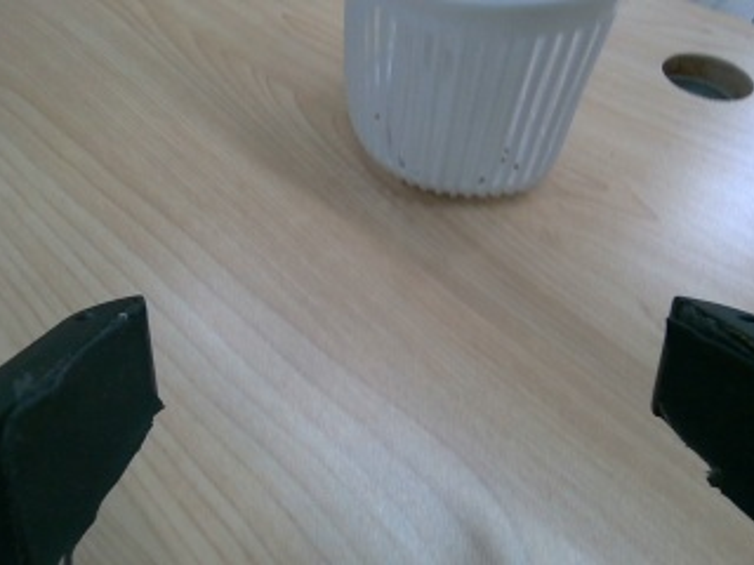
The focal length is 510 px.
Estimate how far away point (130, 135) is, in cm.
25.8
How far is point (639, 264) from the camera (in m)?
0.213
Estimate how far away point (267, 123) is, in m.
0.264
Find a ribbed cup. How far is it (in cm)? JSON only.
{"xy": [474, 100], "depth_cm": 18.7}
